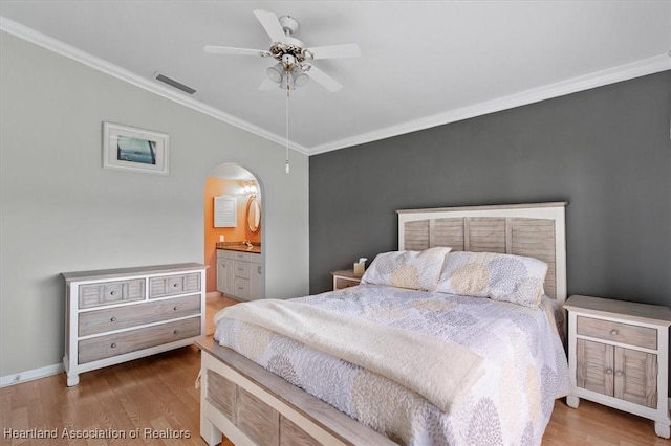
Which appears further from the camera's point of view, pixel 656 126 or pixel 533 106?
pixel 533 106

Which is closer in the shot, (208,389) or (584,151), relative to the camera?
(208,389)

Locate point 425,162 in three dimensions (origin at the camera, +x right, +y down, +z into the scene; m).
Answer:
(1.00, -0.67, 3.53)

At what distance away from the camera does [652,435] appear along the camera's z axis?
1912 millimetres

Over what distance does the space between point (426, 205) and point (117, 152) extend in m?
3.24

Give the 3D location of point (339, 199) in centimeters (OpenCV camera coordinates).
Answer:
(5, -33, 444)

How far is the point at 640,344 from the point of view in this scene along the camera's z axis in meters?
1.96

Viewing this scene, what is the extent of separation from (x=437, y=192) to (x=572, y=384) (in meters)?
1.98

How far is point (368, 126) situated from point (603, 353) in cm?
300

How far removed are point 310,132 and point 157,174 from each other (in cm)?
190

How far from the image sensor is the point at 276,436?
144 cm

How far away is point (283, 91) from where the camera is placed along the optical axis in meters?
3.27

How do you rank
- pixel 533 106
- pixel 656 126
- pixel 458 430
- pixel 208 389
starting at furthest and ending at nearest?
pixel 533 106 → pixel 656 126 → pixel 208 389 → pixel 458 430

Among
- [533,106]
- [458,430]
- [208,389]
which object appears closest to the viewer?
[458,430]

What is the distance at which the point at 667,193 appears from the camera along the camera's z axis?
2188 mm

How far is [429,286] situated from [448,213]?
3.10ft

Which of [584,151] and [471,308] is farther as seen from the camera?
[584,151]

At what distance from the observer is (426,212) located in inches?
133

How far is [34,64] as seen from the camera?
272 centimetres

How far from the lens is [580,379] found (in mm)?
2168

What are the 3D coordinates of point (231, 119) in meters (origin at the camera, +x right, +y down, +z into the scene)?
(-1.31, -1.30, 3.96)

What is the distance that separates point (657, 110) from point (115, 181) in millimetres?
4593

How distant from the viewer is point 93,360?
262 centimetres
